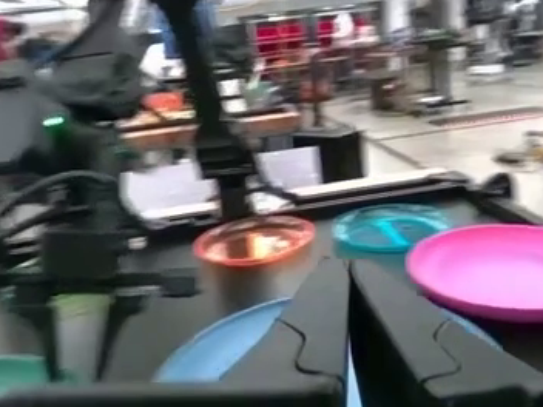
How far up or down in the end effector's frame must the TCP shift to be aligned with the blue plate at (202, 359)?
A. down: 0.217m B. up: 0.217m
A
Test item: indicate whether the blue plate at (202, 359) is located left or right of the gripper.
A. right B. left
B
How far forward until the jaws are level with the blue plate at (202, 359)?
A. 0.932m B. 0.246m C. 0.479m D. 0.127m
B
